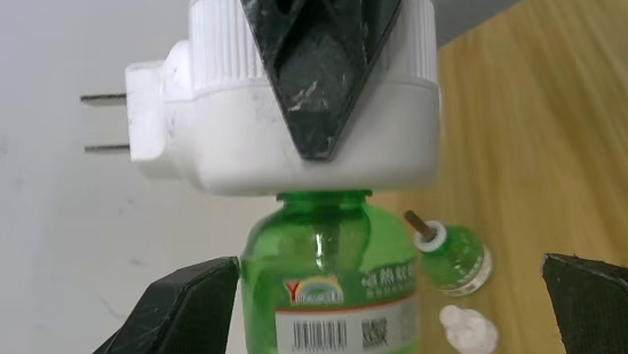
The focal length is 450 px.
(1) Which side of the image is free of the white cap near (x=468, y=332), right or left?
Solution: left
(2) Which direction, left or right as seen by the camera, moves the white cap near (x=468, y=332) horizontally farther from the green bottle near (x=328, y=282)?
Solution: right
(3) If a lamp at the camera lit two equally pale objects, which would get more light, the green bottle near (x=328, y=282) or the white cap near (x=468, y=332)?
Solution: the green bottle
